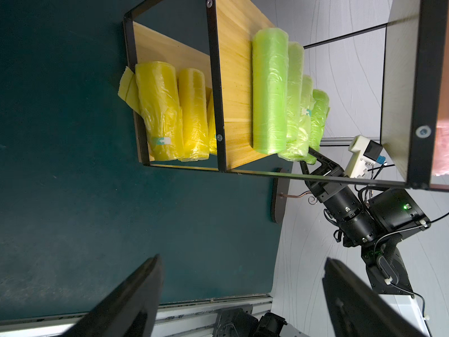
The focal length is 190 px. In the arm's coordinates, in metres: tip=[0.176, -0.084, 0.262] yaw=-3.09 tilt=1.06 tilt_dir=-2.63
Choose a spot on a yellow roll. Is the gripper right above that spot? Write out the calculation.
Yellow roll: pixel (154, 74)
Spot straight below the gripper: (66, 198)
Gap right in the image ~ 0.080 m
Gap up in the image ~ 0.149 m
Image right, in the arm's axes = (cos(yaw), sin(yaw)) = (cos(-3.09), sin(-3.09)) = (-0.999, -0.052)
Image up, in the arm's axes = (-sin(yaw), cos(yaw)) = (0.052, -0.999)
Move = gap right * image right + gap up * image up = 0.080 * (-0.999, -0.052) + 0.149 * (0.052, -0.999) = (-0.072, -0.153) m
Goal = tip + move = (0.176, -0.084) + (-0.072, -0.153) = (0.104, -0.237) m
Length of the move = sqrt((-0.072)**2 + (-0.153)**2) = 0.169 m
Lined up (within 0.02 m)? 0.169 >= 0.02, so no
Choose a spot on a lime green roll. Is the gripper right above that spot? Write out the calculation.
Lime green roll: pixel (321, 109)
Spot straight below the gripper: (66, 198)
Gap right in the image ~ 0.324 m
Gap up in the image ~ 0.127 m
Image right, in the arm's axes = (cos(yaw), sin(yaw)) = (cos(-3.09), sin(-3.09)) = (-0.999, -0.052)
Image up, in the arm's axes = (-sin(yaw), cos(yaw)) = (0.052, -0.999)
Move = gap right * image right + gap up * image up = 0.324 * (-0.999, -0.052) + 0.127 * (0.052, -0.999) = (-0.317, -0.144) m
Goal = tip + move = (0.176, -0.084) + (-0.317, -0.144) = (-0.141, -0.228) m
Length of the move = sqrt((-0.317)**2 + (-0.144)**2) = 0.348 m
Lined up (within 0.02 m)? 0.348 >= 0.02, so no
